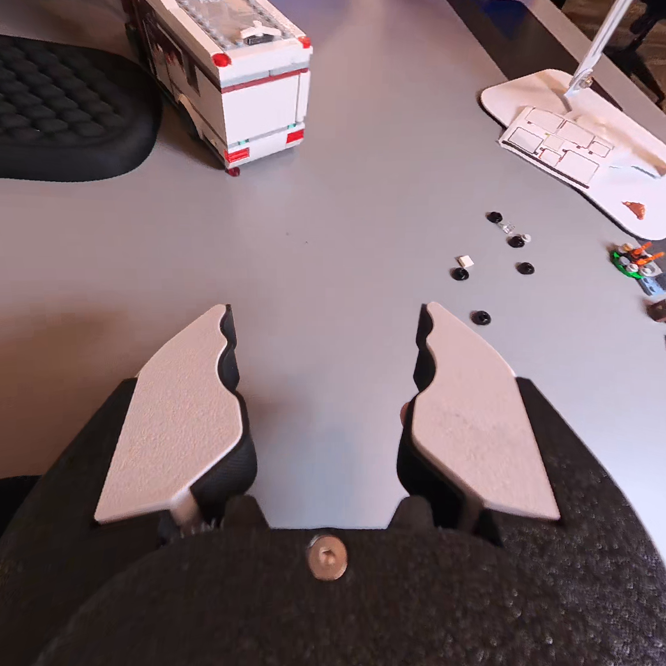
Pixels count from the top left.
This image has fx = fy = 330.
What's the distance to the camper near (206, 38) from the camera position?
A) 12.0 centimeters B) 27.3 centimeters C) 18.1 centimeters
C) 18.1 centimeters
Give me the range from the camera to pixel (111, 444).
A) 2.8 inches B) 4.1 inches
A) 2.8 inches
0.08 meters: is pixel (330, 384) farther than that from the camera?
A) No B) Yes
B) Yes
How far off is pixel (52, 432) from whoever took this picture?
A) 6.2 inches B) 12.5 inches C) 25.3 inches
A) 6.2 inches
